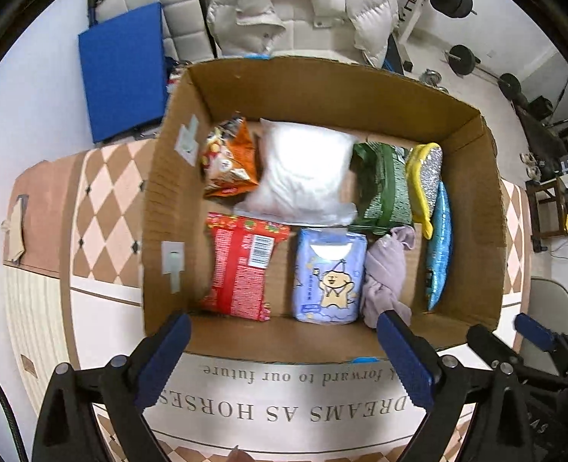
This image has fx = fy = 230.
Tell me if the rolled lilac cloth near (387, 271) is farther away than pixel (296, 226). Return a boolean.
False

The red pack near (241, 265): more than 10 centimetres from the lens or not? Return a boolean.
True

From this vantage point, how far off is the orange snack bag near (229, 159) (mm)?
Roughly 219 millimetres

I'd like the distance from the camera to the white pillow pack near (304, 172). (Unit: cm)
Roughly 21.1 centimetres

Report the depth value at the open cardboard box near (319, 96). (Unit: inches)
Roughly 8.7 inches

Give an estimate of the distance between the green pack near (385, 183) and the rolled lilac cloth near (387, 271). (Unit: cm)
Roughly 9.0 centimetres

